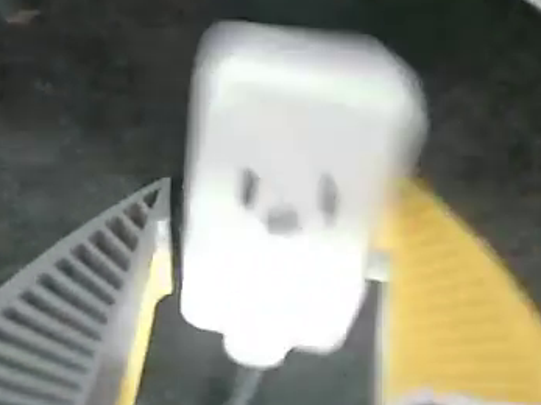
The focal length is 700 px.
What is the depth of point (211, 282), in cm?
12.6
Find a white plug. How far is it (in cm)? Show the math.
Pixel: (307, 122)
Edge pixels: (186, 188), (382, 209)
Span in pixels = √((382 - 186)² + (209 - 188)²) = 197 px
Physical span ≈ 3.3 cm
Distance from the camera = focal length × physical span / span in pixels = 700 × 3.3 / 197 = 11.7 cm
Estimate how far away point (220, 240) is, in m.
0.122
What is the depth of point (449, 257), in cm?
11.0
